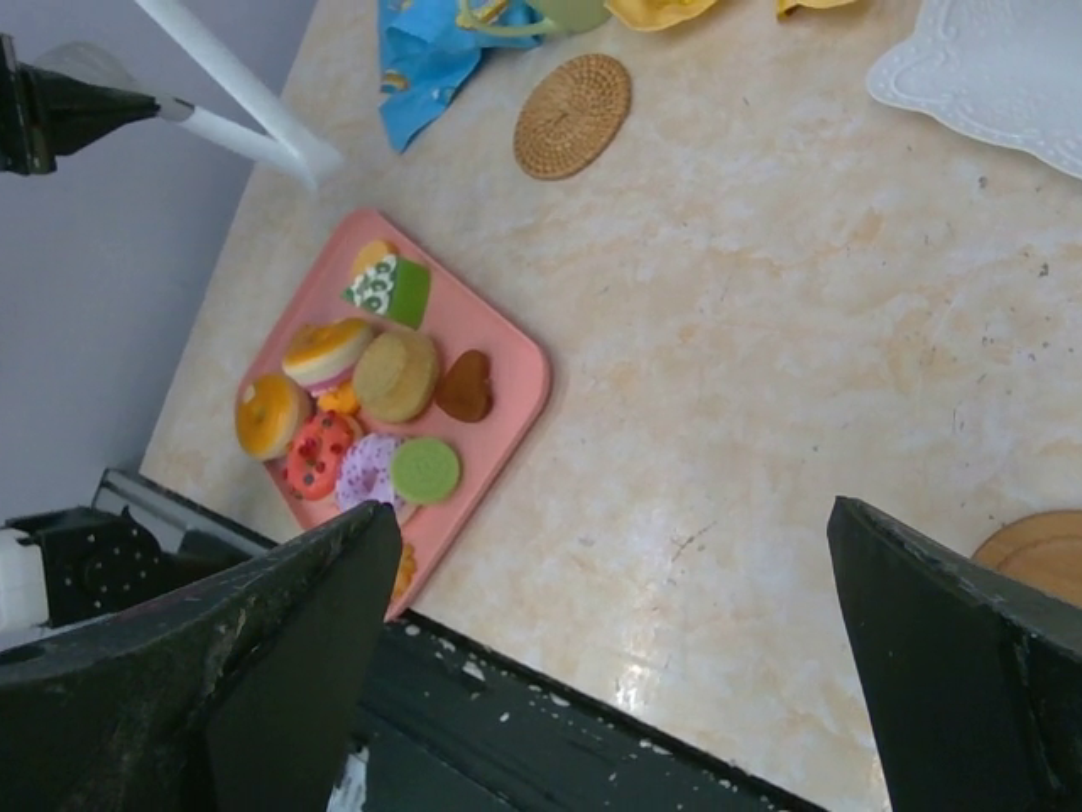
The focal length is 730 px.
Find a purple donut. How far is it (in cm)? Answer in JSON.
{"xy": [364, 481], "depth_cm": 49.7}
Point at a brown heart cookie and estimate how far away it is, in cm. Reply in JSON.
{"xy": [464, 389], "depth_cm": 49.1}
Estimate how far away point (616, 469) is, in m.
0.42
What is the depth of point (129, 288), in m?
0.76
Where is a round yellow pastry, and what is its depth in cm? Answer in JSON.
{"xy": [399, 367], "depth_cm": 49.0}
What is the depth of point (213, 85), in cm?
78.7
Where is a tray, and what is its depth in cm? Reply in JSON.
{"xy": [464, 322], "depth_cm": 52.2}
